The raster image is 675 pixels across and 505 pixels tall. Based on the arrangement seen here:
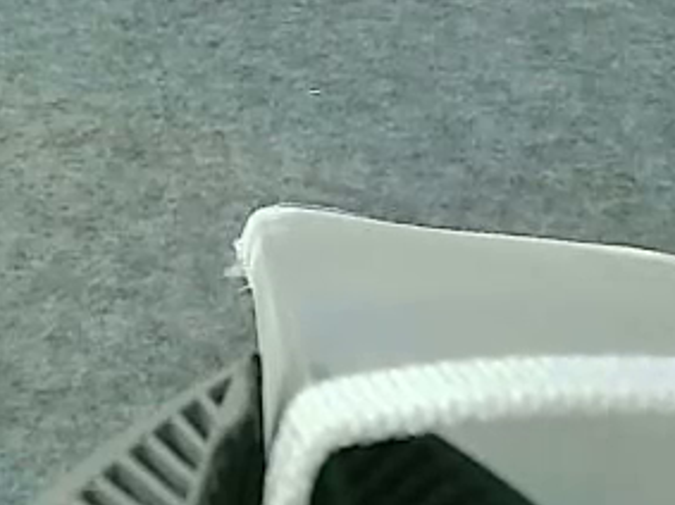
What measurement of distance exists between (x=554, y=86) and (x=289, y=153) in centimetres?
10.9

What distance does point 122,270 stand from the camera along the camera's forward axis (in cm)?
34.4

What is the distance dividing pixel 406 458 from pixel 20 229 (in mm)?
269

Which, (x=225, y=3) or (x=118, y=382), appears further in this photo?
(x=225, y=3)

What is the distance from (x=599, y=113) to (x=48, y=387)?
0.223 meters

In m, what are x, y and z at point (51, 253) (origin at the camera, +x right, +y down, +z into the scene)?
(-0.091, 0.000, 0.348)

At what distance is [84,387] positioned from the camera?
1.031 ft

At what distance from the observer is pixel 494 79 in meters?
0.413

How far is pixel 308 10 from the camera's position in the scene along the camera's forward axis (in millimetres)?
443

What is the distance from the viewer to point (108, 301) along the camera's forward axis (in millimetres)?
335

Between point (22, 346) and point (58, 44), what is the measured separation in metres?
0.147

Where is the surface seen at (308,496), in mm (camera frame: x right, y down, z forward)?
(-3, 26, 114)

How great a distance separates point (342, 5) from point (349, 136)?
0.082 metres

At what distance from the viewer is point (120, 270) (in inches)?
13.53

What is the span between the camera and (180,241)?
1.155 ft

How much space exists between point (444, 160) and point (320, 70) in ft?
0.222

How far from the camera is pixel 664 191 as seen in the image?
38.0cm

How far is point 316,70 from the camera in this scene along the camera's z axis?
0.416 metres

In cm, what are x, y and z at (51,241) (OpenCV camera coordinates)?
(-9.2, -0.4, 35.1)
